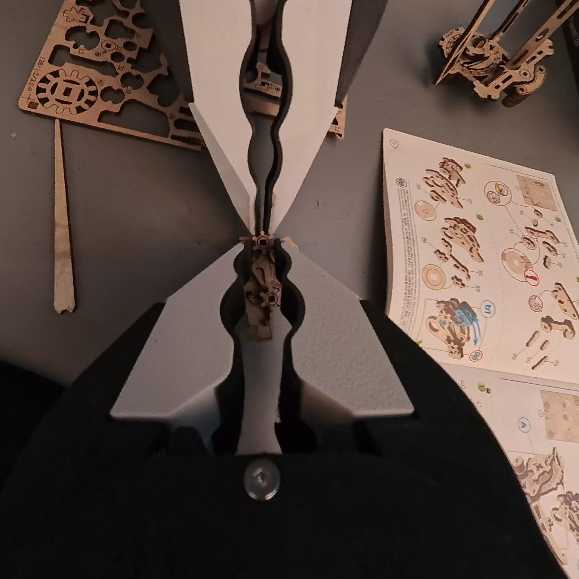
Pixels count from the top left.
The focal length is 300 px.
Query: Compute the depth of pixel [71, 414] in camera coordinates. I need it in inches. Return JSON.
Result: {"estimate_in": 2.5}
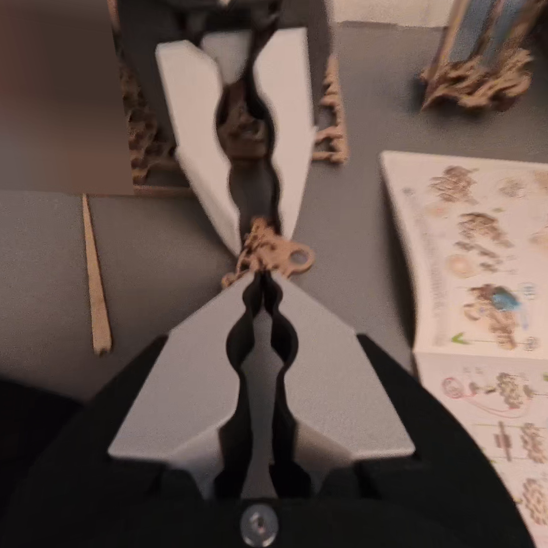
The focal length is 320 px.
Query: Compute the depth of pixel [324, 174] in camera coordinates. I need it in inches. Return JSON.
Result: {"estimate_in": 9.0}
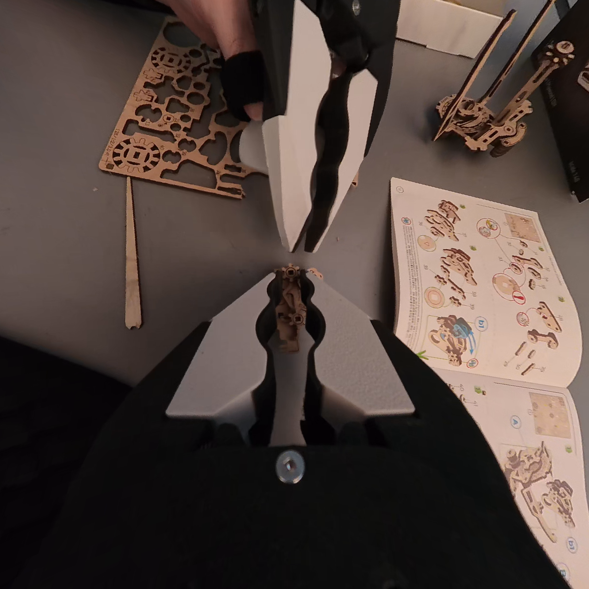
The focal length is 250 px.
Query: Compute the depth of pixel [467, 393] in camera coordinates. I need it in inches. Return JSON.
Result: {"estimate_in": 6.6}
